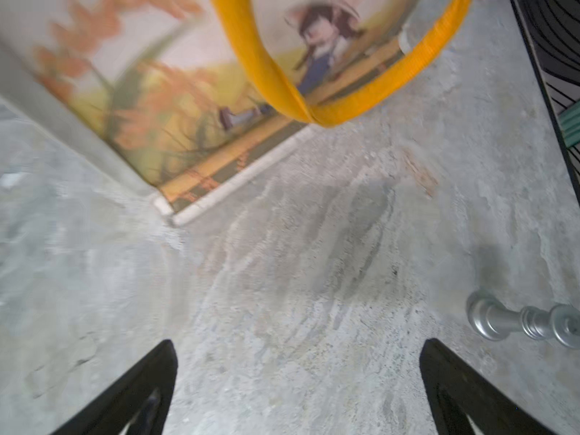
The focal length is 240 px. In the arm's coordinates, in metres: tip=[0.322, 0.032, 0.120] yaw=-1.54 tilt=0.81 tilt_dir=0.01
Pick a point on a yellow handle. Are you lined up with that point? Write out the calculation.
Yellow handle: pixel (255, 53)
Spot straight below the gripper: (290, 329)
Error right in the image ≈ -0.019 m
Error up in the image ≈ 0.112 m
Image right, in the arm's axes = (cos(yaw), sin(yaw)) = (cos(-1.54), sin(-1.54)) = (0.031, -1.000)
Image up, in the arm's axes = (-sin(yaw), cos(yaw)) = (1.000, 0.031)
Move = error right × image right + error up × image up = -0.019 × (0.031, -1.000) + 0.112 × (1.000, 0.031) = (0.111, 0.022) m
Target = tip + move = (0.322, 0.032) + (0.111, 0.022) = (0.433, 0.054) m
Length of the move = √(0.111² + 0.022²) = 0.113 m
Lined up (within 0.02 m)? 0.113 ≥ 0.02, so no
